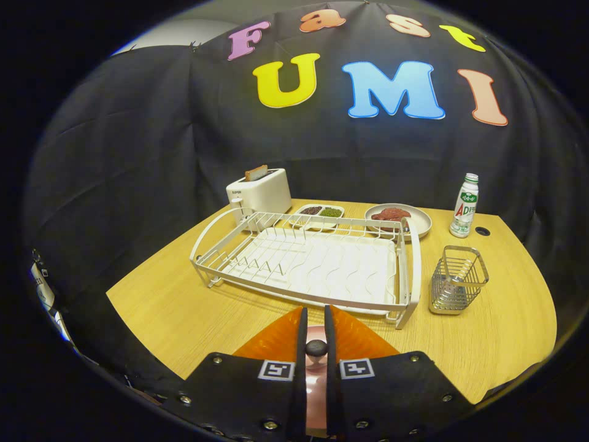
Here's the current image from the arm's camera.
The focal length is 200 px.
> need distance the dish rack at x=311, y=264 to the counter at x=176, y=307
319mm.
> Work out how far the counter at x=176, y=307 is from the camera's viewpoint.
333mm.
> Estimate the distance from the camera to point x=364, y=275.
364mm.
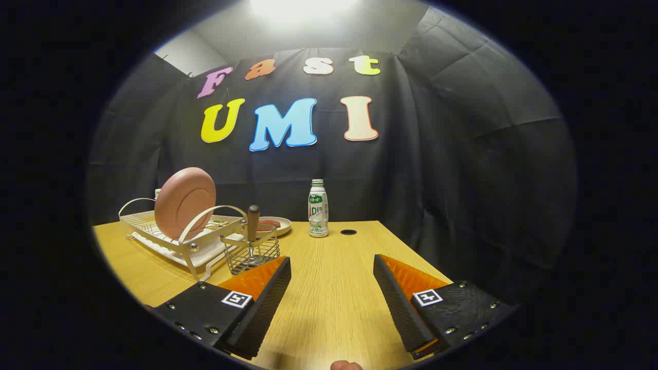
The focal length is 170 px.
> need distance the spoon at x=253, y=225 to the table at x=329, y=288
163mm.
> Work out how far point x=359, y=174 is from the camera's viewpoint.
739mm.
> Estimate the distance from the camera to the spoon at x=253, y=225.
180mm.
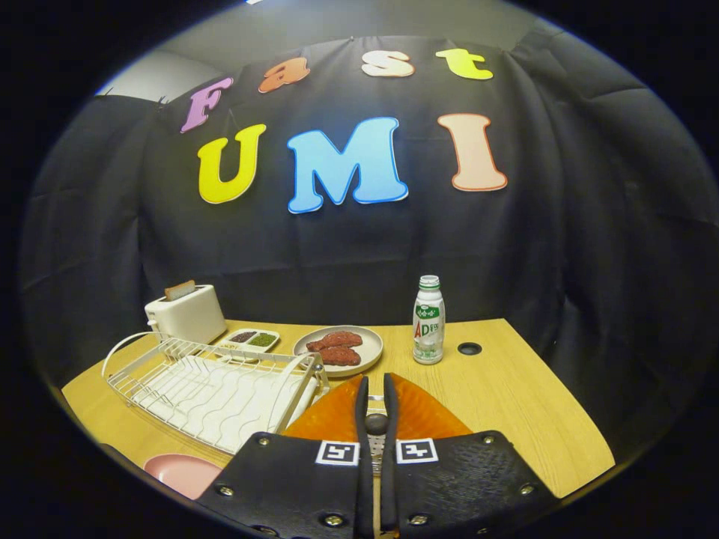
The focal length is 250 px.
> need distance point x=397, y=358 to point x=504, y=315
392mm.
> Work out how far the white drink bottle at x=428, y=320 is from the camera's viewpoint.
418mm.
> Estimate the distance from the camera to the wooden table at x=520, y=405.
263mm.
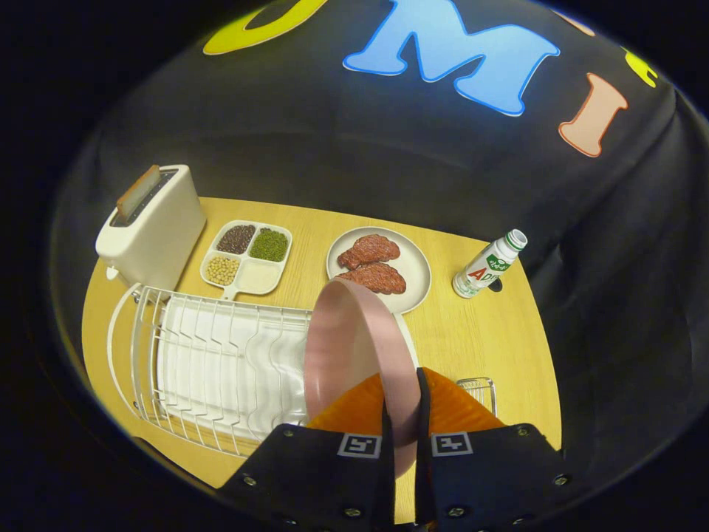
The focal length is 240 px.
> need distance point x=343, y=167 to point x=218, y=321
404mm.
> Work out how far point x=352, y=235 is from the camera's viewpoint.
482mm.
> Estimate the distance from the camera to point x=435, y=318.
426mm.
